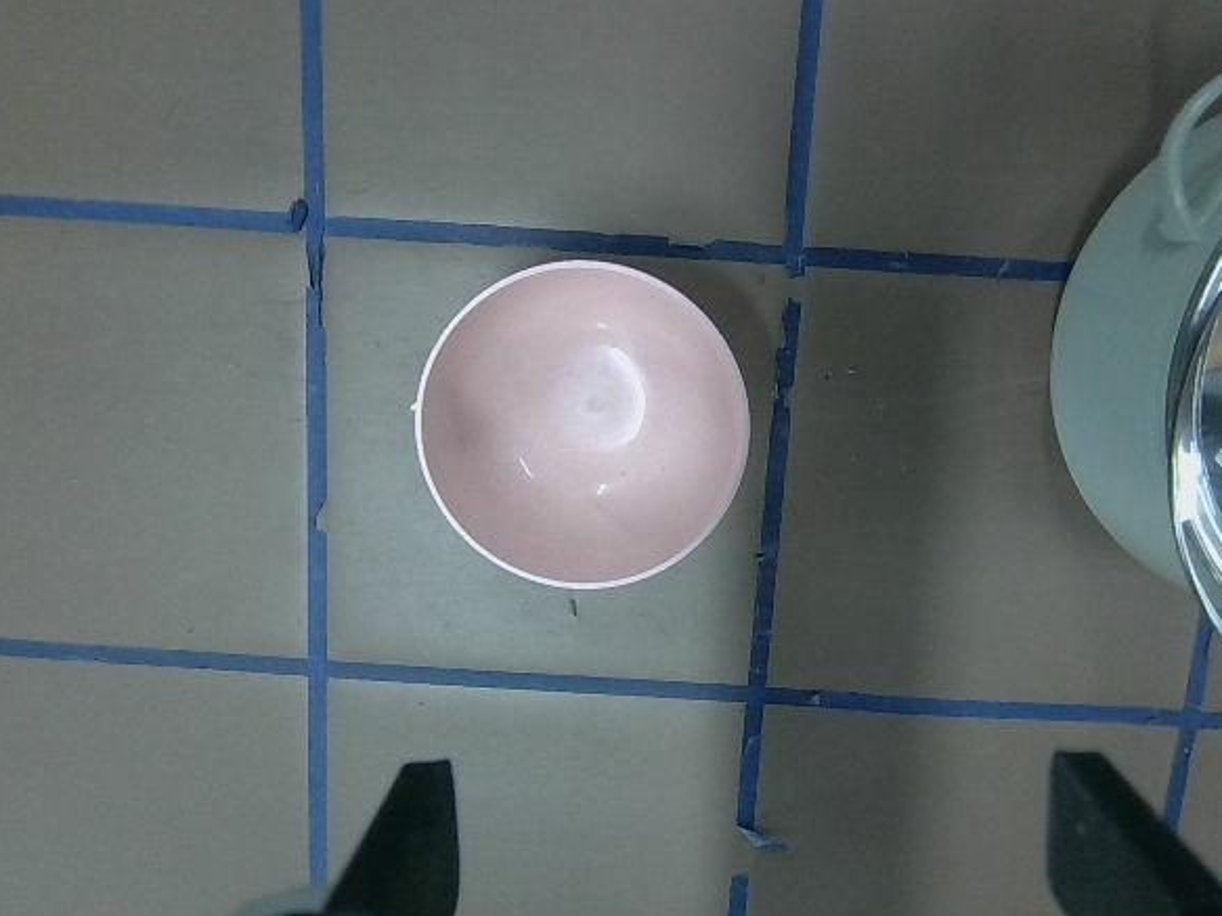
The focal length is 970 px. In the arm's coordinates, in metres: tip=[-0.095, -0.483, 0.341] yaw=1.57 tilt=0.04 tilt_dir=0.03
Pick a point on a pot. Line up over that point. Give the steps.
Pot: pixel (1193, 349)
Spot straight below the gripper: (699, 457)
Error right in the picture ≈ 0.182 m
Error up in the picture ≈ 0.053 m
Picture right, in the arm's axes = (cos(yaw), sin(yaw)) = (cos(1.57), sin(1.57)) = (0.001, 1.000)
Picture up, in the arm's axes = (-sin(yaw), cos(yaw)) = (-1.000, 0.001)
Move = error right × picture right + error up × picture up = 0.182 × (0.001, 1.000) + 0.053 × (-1.000, 0.001) = (-0.053, 0.182) m
Goal = tip + move = (-0.095, -0.483) + (-0.053, 0.182) = (-0.148, -0.301) m
Length of the move = √((-0.053)² + 0.182²) = 0.190 m
Already lined up (within 0.02 m)? 0.190 ≥ 0.02, so no
